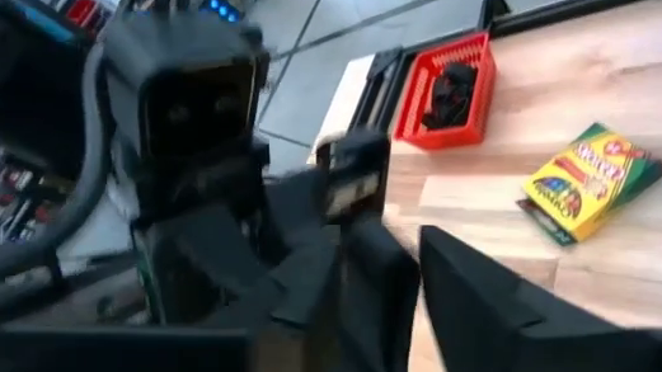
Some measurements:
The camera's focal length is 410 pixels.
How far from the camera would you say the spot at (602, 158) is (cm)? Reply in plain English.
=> From where the picture was taken, the spot at (602, 158) is about 38.0cm away.
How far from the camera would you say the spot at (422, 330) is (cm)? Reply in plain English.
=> From where the picture was taken, the spot at (422, 330) is about 46.3cm away.
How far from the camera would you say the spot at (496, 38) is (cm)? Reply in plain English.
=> From where the picture was taken, the spot at (496, 38) is about 59.2cm away.
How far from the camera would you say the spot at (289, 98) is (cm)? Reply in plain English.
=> From where the picture was taken, the spot at (289, 98) is about 310.9cm away.
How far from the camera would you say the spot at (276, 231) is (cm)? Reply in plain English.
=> From where the picture was taken, the spot at (276, 231) is about 15.7cm away.
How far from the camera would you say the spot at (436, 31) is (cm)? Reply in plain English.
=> From where the picture was taken, the spot at (436, 31) is about 221.2cm away.
